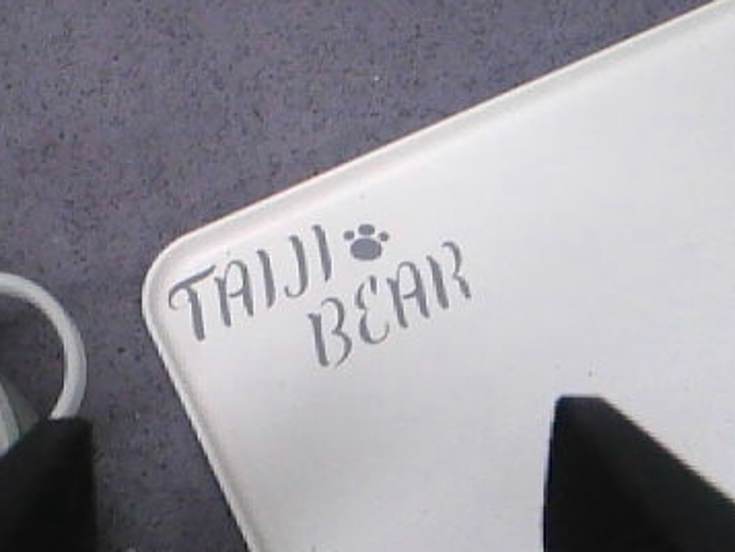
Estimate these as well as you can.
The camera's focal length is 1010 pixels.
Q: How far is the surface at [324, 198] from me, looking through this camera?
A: 47.9 centimeters
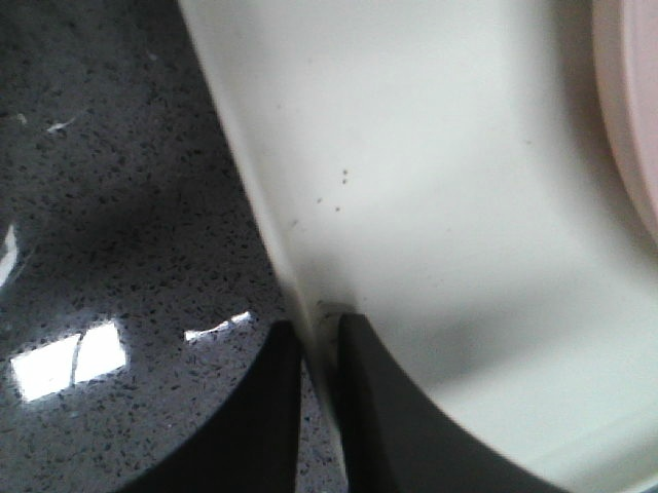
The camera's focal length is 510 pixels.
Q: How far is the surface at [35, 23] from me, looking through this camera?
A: 17.2 centimeters
